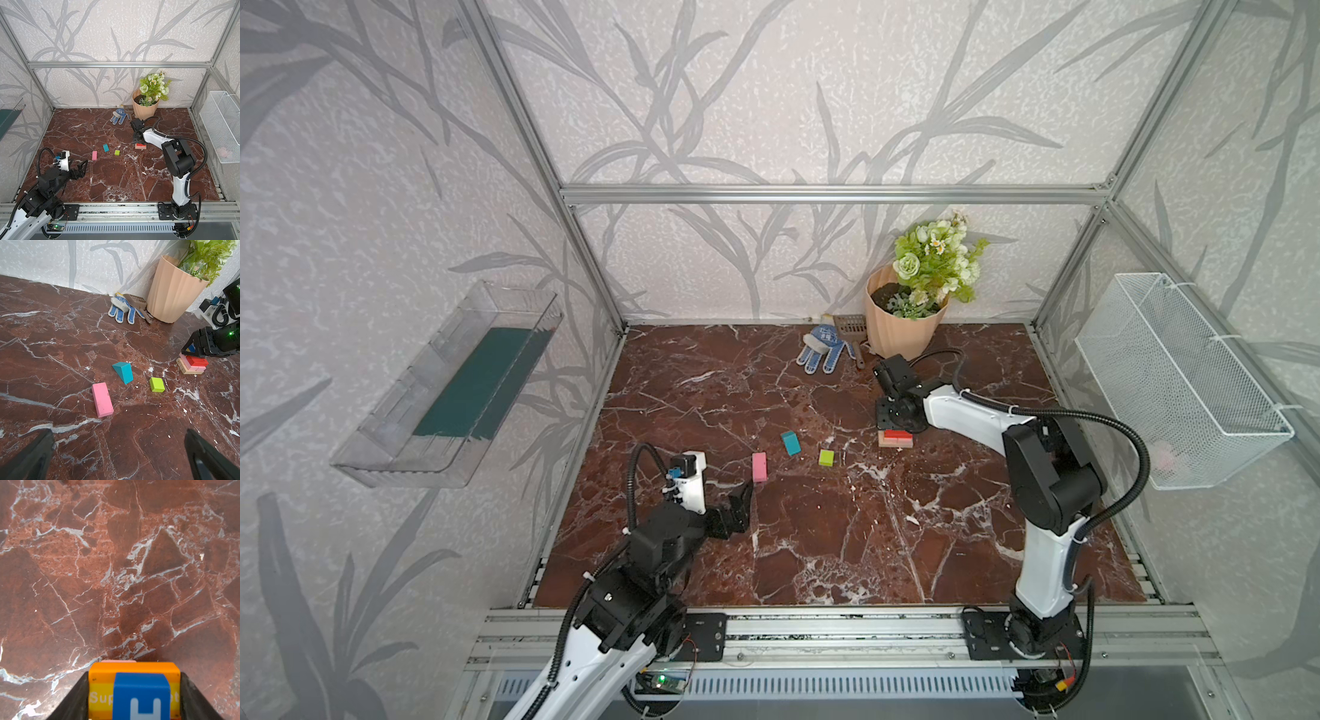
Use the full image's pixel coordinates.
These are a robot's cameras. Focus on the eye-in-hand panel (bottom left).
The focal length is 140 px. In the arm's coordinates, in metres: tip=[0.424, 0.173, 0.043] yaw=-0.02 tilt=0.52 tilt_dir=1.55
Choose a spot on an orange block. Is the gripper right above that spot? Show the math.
Orange block: at (134, 668)
Where the gripper would land: (131, 678)
Gap right in the image ≈ 0.002 m
Gap up in the image ≈ 0.009 m
Image right, in the arm's axes = (cos(yaw), sin(yaw)) = (cos(-0.02), sin(-0.02)) = (1.000, -0.020)
Image up, in the arm's axes = (-sin(yaw), cos(yaw)) = (0.020, 1.000)
Move = gap right × image right + gap up × image up = 0.002 × (1.000, -0.020) + 0.009 × (0.020, 1.000) = (0.002, 0.009) m
New position = tip + move = (0.424, 0.173) + (0.002, 0.009) = (0.426, 0.182) m
Distance to move = √(0.002² + 0.009²) = 0.009 m
Lined up (within 0.02 m)? 0.009 < 0.02, so yes
